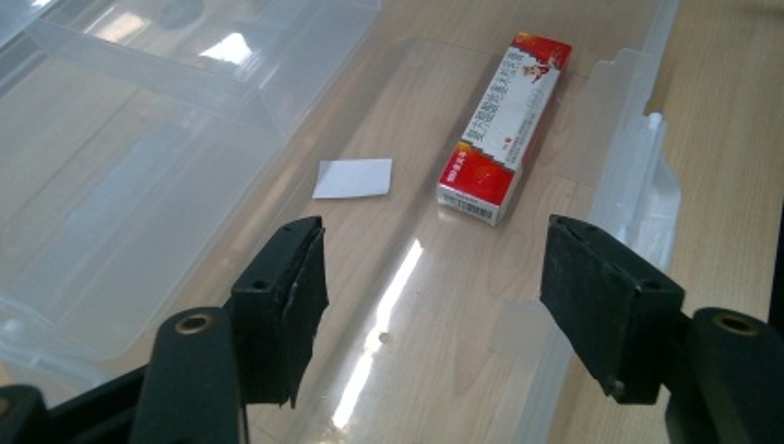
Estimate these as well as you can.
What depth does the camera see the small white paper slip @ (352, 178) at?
Around 27.5 cm
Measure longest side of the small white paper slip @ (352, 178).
Around 5.2 cm
